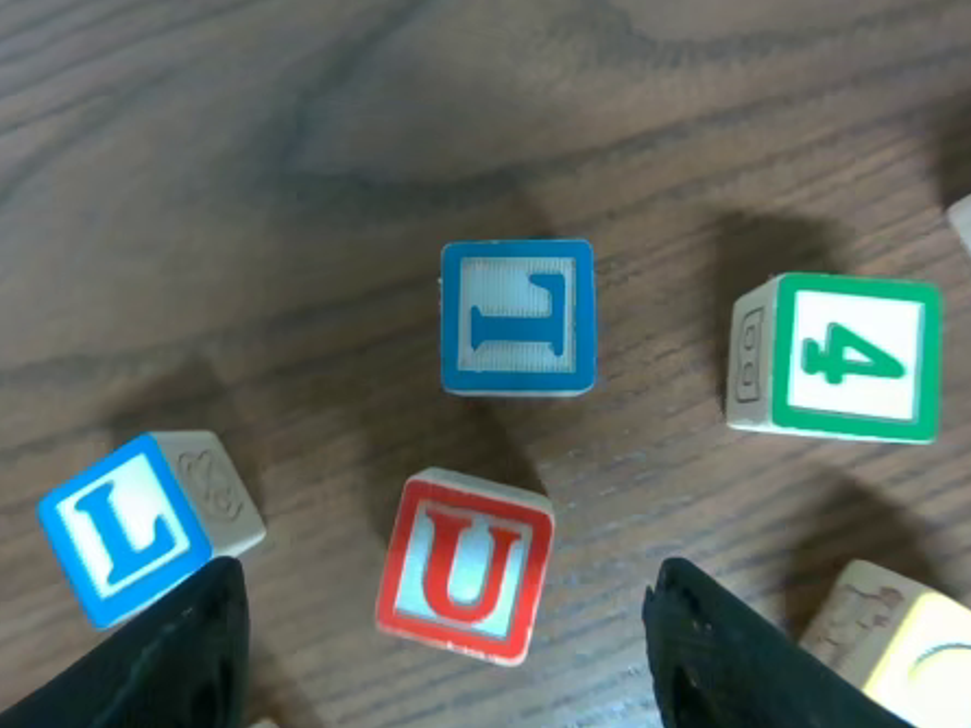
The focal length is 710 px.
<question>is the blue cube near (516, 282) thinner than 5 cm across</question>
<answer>yes</answer>
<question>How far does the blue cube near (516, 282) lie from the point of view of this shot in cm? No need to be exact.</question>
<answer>14 cm</answer>
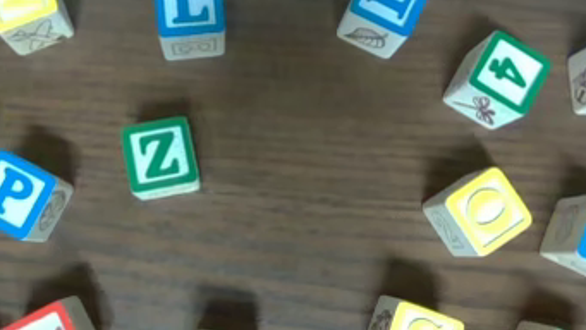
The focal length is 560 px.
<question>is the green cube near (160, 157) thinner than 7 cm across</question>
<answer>yes</answer>
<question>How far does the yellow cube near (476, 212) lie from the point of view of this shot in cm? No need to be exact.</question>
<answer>24 cm</answer>
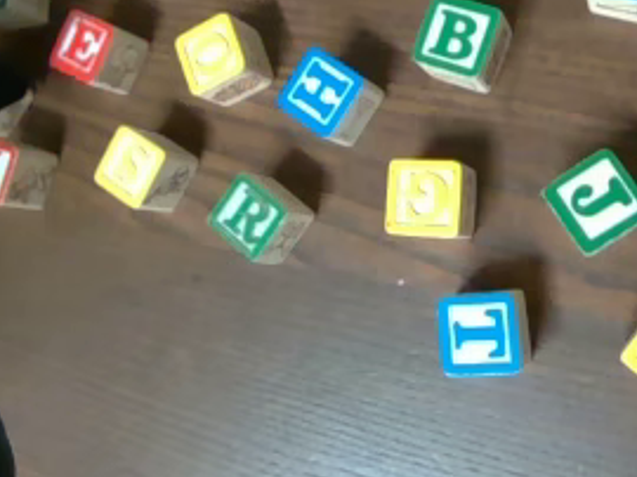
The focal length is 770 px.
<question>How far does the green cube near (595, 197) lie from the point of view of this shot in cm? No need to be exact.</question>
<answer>28 cm</answer>
